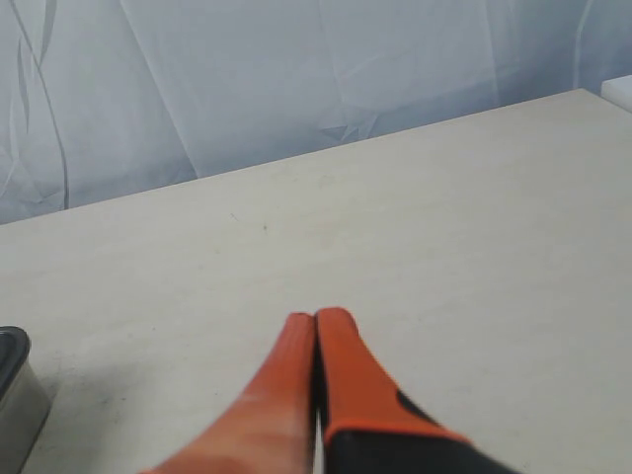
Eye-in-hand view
the spot at (x=596, y=304) observed depth	34.9 cm
range to the spot at (x=507, y=322)	35.3 cm
viewer distance to the spot at (x=57, y=263)	58.4 cm
the spot at (x=601, y=242) depth from viewpoint	40.1 cm
the spot at (x=377, y=139) observed depth	67.6 cm
the spot at (x=286, y=153) distance to camera	72.8 cm
the spot at (x=134, y=73) depth (from camera)	65.3 cm
dist the spot at (x=601, y=242) to the spot at (x=134, y=73)	57.7 cm
